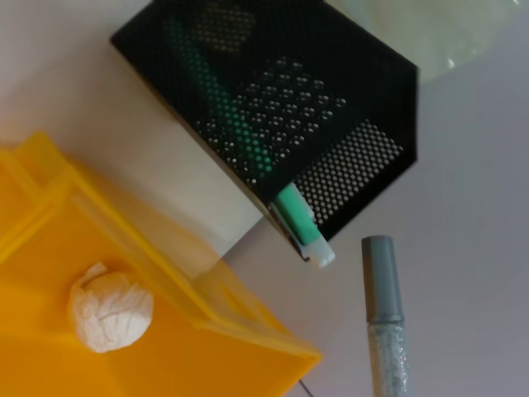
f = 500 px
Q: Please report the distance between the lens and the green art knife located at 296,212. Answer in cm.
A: 21.6 centimeters
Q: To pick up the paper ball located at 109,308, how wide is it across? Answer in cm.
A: 5.2 centimeters
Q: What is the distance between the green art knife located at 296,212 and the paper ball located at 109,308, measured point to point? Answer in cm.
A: 14.7 centimeters
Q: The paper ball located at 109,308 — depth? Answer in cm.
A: 29.8 centimeters
